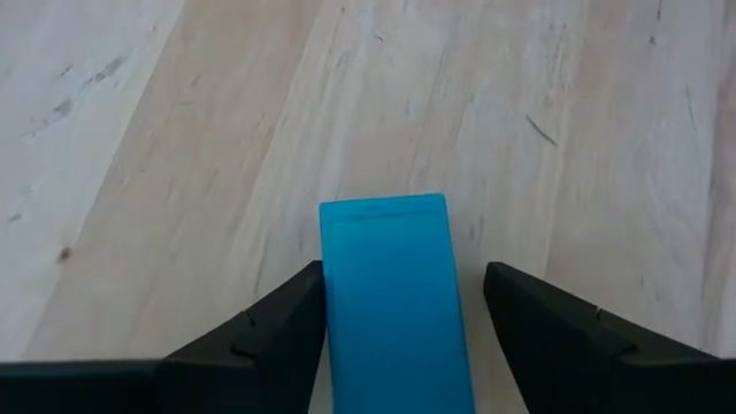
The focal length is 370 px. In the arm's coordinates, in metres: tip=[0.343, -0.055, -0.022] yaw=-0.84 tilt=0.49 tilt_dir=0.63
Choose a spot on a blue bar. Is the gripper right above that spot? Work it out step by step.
Blue bar: at (396, 301)
Where the gripper would land: (405, 275)
Offset right in the picture ≈ -0.005 m
Offset up in the picture ≈ -0.005 m
Picture right, in the arm's axes = (cos(yaw), sin(yaw)) = (cos(-0.84), sin(-0.84)) = (0.667, -0.745)
Picture up, in the arm's axes = (-sin(yaw), cos(yaw)) = (0.745, 0.667)
Move = offset right · picture right + offset up · picture up = -0.005 · (0.667, -0.745) + (-0.005) · (0.745, 0.667) = (-0.007, 0.000) m
New position = tip + move = (0.343, -0.055) + (-0.007, 0.000) = (0.336, -0.055) m
Length of the move = √((-0.007)² + 0.000²) = 0.007 m
Lined up (within 0.02 m)? 0.007 < 0.02, so yes
